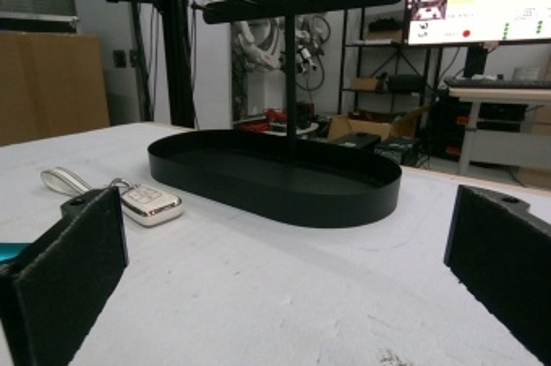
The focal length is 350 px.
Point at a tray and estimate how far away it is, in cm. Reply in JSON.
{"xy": [273, 175], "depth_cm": 40.6}
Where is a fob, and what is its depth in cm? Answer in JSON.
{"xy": [148, 203], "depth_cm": 30.2}
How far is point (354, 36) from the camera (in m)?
3.309
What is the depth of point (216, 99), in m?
2.839
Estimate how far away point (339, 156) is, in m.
0.410
